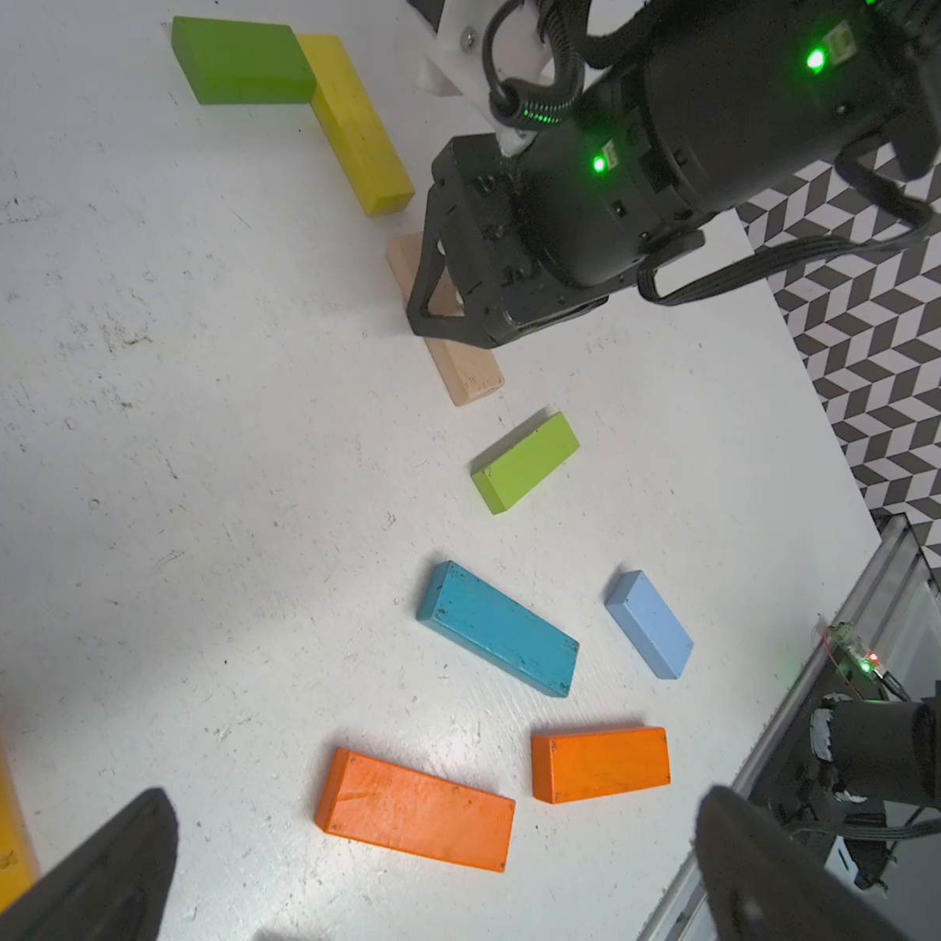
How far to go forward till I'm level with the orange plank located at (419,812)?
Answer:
0.082 m
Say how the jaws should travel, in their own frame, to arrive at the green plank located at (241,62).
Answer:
0.081 m left; 0.151 m up; 0.256 m forward
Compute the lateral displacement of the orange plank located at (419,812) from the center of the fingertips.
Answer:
0.004 m right
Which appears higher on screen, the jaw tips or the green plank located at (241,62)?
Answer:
the green plank located at (241,62)
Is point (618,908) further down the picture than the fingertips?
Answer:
yes
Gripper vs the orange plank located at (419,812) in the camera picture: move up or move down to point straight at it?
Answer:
down
